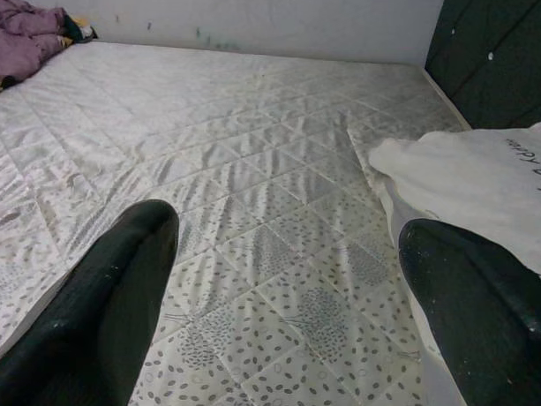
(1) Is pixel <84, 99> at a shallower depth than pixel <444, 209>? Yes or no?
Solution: No
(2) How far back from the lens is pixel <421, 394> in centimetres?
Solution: 40.4cm.
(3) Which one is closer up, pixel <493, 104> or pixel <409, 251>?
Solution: Going with pixel <409, 251>.
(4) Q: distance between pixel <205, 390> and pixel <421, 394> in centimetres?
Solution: Roughly 24.2cm in a straight line.
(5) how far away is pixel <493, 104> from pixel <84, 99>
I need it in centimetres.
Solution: It's about 102.7cm.
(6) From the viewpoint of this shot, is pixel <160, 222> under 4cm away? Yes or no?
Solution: No
